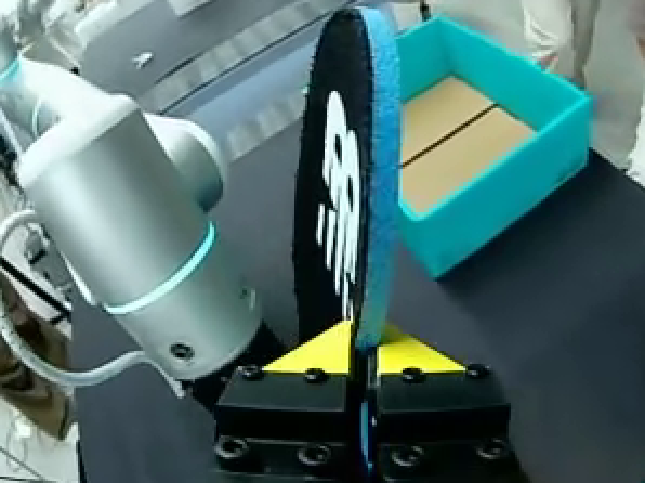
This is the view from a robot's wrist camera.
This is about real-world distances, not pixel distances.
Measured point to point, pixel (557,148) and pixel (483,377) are 552 mm apart.
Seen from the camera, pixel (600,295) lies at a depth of 502 mm.
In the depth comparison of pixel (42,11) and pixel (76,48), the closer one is pixel (42,11).
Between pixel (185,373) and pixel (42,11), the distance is 1389 mm.
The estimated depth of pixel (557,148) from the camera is 541 mm.
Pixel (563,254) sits 554 mm from the camera.
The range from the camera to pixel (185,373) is 304 mm.
